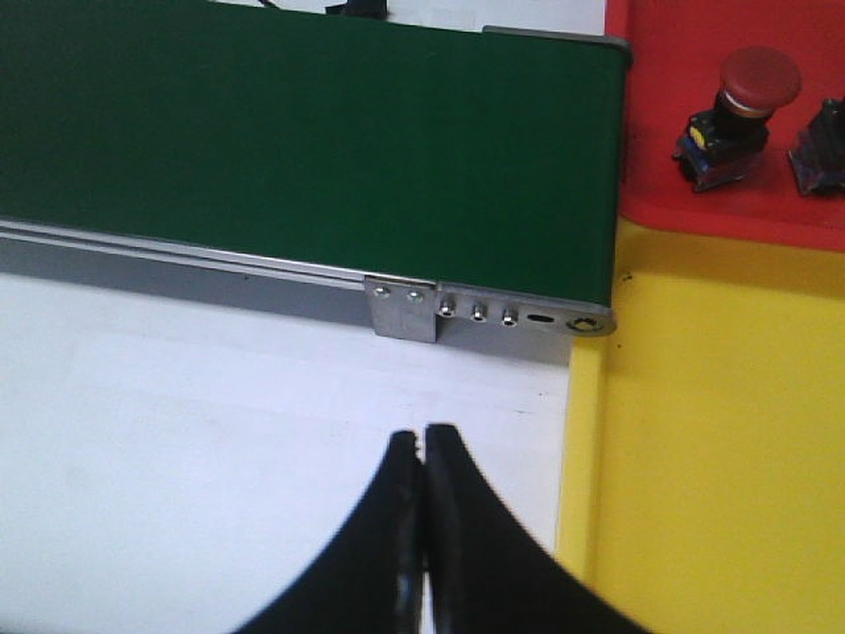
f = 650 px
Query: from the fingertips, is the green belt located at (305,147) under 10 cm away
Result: No.
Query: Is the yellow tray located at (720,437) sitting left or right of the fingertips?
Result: Right.
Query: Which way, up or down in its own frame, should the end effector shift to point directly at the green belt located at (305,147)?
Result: Up.
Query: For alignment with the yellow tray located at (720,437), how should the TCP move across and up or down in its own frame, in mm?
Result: Right by 144 mm / down by 104 mm.
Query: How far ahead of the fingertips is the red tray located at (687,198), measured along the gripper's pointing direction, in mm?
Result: About 276 mm.
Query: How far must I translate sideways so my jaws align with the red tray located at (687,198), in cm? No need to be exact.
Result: Right by 15 cm.
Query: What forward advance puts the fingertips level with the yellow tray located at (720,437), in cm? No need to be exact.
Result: About 18 cm.
